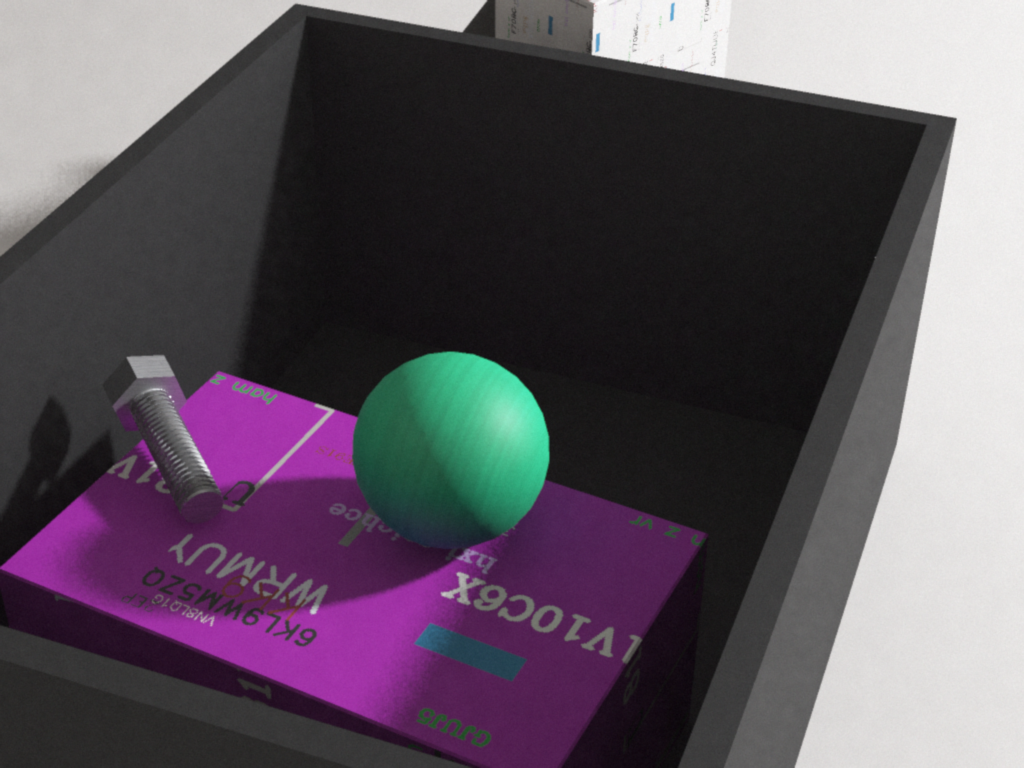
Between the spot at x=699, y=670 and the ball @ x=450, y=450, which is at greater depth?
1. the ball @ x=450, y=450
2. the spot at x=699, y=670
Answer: 2
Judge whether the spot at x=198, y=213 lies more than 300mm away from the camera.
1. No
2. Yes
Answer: 2
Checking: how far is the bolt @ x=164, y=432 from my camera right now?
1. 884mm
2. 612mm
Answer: 2
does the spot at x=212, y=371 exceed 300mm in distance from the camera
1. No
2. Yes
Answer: 2
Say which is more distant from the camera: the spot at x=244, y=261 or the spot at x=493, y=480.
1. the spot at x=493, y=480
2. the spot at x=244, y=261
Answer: 2
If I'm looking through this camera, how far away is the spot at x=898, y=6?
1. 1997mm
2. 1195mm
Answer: 2
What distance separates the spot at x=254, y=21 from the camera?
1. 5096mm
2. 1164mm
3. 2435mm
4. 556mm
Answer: 2
